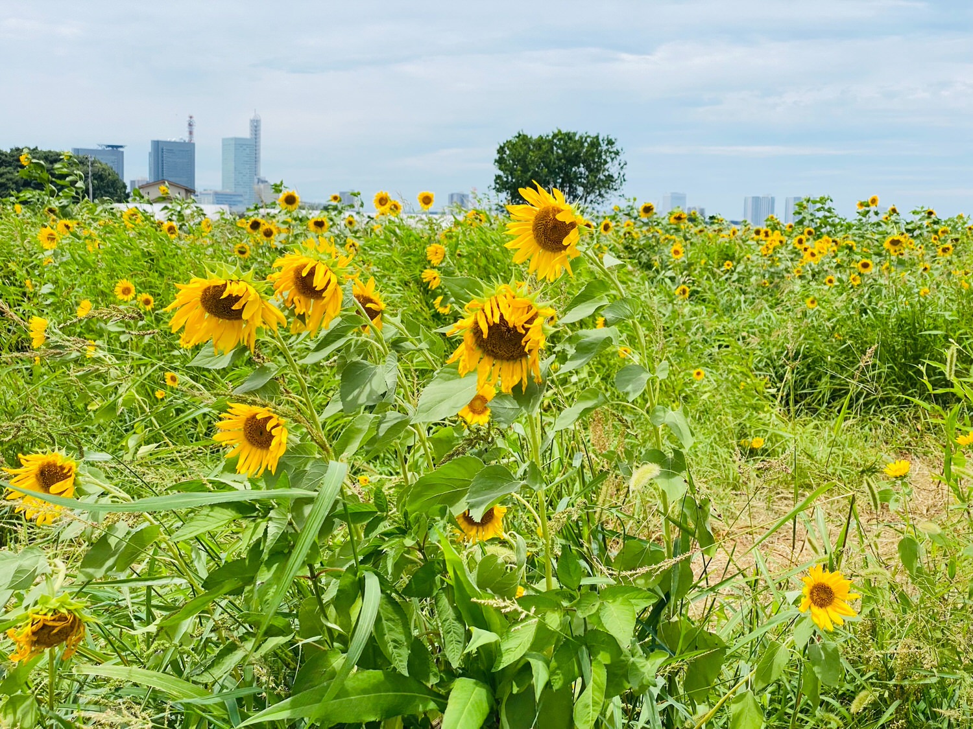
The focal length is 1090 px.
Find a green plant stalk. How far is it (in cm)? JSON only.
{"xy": [541, 499], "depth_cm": 198.7}
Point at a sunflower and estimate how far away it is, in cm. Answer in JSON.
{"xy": [221, 313], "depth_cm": 195.6}
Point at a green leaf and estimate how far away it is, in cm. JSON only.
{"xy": [445, 396], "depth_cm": 178.3}
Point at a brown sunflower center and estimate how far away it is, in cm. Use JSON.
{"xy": [502, 339], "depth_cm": 182.7}
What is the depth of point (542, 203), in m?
2.079
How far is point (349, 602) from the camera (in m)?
1.876
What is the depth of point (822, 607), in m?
2.049
